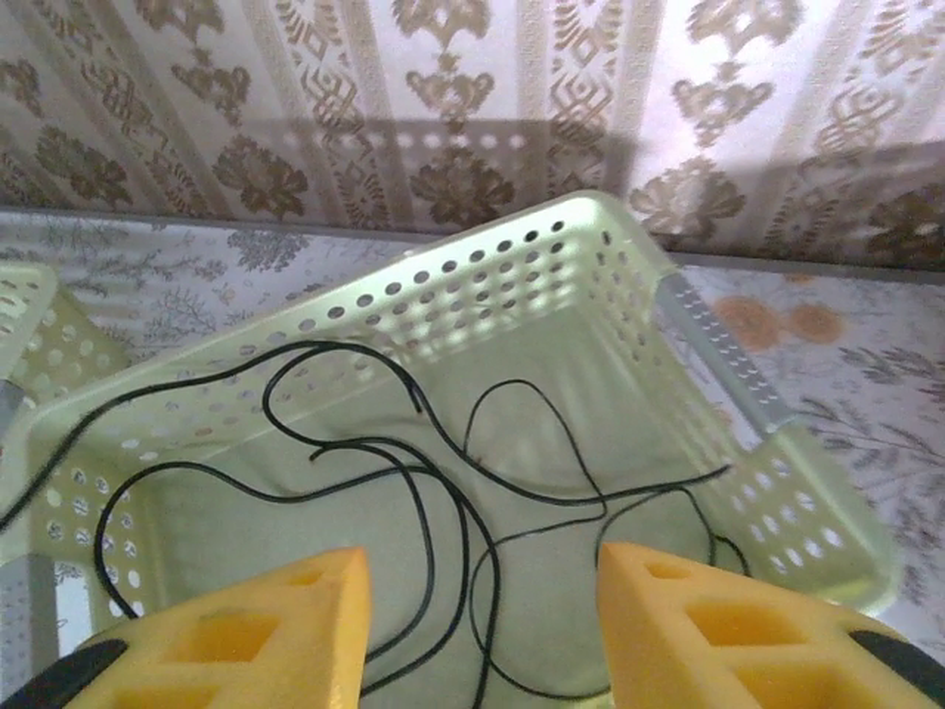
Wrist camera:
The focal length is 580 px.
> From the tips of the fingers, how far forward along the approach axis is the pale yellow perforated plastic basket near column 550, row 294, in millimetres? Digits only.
250
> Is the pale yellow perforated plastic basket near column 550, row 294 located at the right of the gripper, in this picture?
yes
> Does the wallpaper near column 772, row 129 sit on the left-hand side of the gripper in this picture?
no
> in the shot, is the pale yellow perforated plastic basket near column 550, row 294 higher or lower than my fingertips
higher
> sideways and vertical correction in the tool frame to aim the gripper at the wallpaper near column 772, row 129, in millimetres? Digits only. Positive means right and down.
[159, -51]
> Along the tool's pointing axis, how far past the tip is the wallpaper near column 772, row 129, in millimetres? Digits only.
257
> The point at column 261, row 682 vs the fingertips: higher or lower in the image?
lower
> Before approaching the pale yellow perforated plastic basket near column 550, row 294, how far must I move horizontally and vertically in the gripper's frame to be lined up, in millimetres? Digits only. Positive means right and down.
[43, 39]
